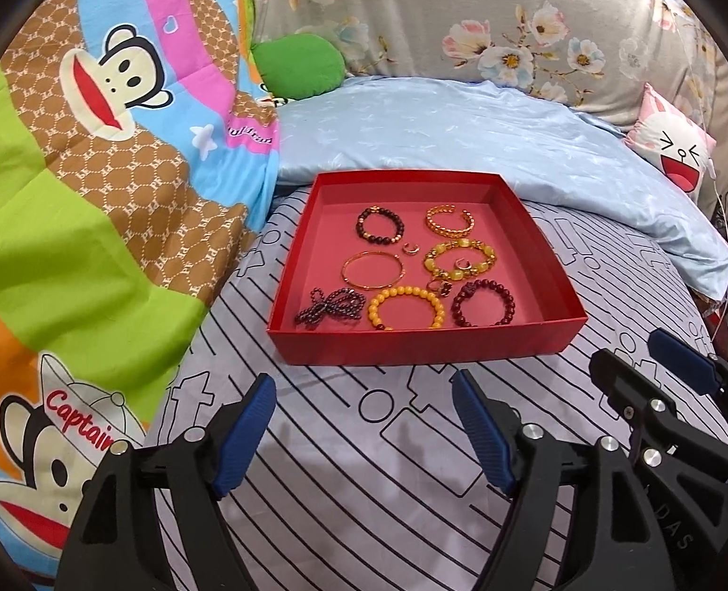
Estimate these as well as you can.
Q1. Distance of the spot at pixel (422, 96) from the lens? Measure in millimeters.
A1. Roughly 710 mm from the viewpoint.

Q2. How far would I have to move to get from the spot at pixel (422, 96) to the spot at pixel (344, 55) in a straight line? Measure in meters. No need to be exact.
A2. roughly 0.41 m

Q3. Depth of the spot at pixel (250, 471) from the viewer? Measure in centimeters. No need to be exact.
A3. About 17 cm from the camera.

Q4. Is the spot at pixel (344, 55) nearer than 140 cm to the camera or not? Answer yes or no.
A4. yes

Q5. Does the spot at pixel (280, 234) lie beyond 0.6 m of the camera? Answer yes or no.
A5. no

